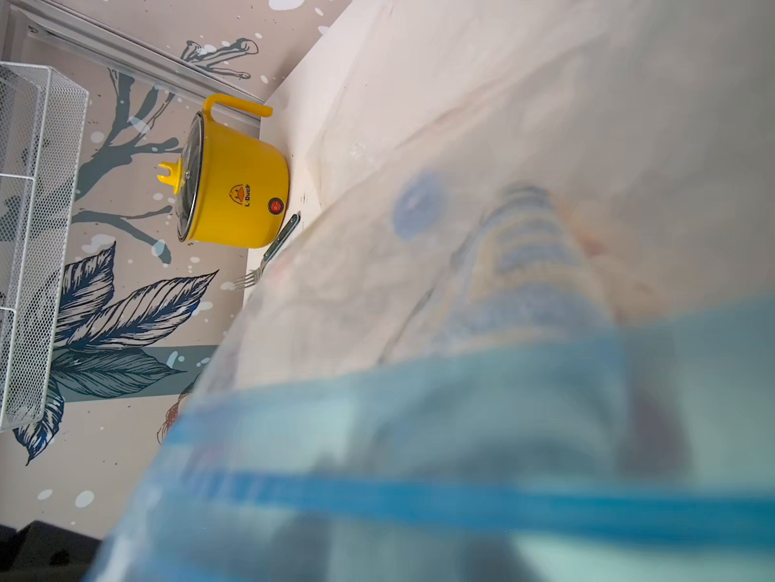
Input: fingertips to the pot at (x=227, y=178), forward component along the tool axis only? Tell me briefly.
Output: 38.3 cm from the fingertips.
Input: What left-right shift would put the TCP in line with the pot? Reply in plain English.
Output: 22.1 cm to the left to line up with the pot.
